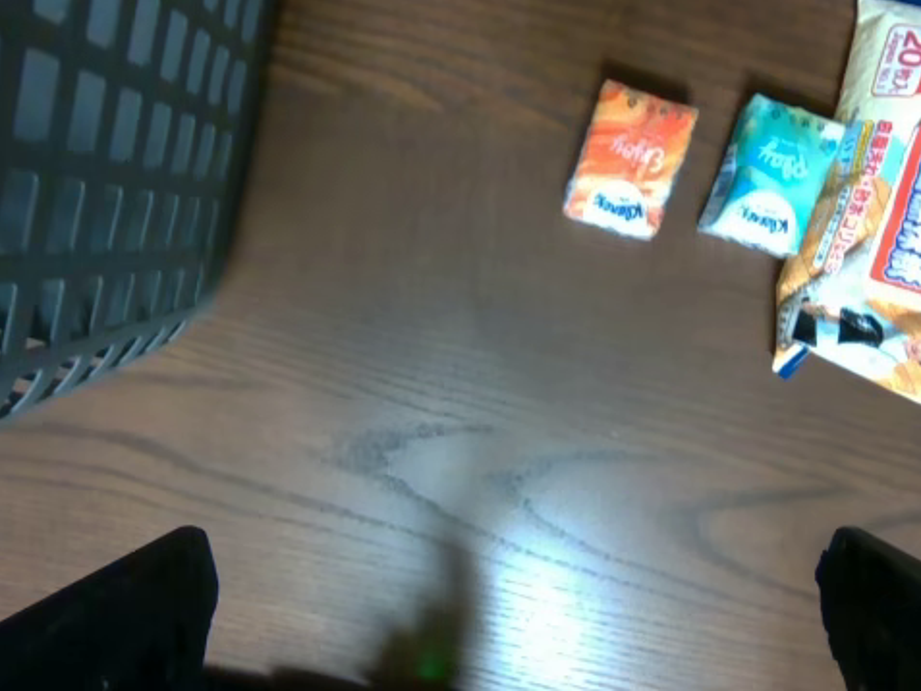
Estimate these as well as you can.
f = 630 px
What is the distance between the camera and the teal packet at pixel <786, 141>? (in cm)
32.5
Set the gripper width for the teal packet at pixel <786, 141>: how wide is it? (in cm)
5.1
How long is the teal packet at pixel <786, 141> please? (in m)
0.074
